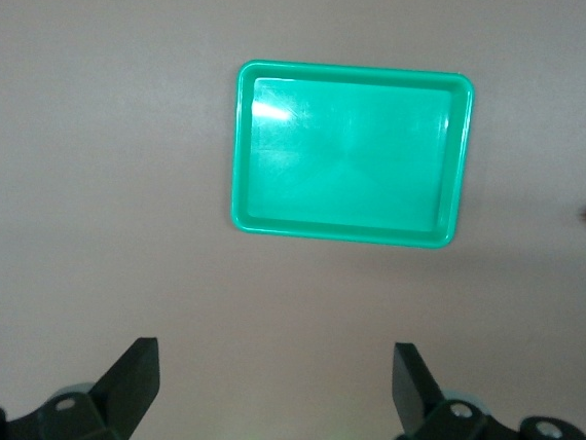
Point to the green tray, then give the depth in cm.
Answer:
(352, 153), 60.0 centimetres
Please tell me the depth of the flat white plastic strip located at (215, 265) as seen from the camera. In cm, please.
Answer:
not visible
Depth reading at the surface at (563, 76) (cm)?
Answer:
56.0
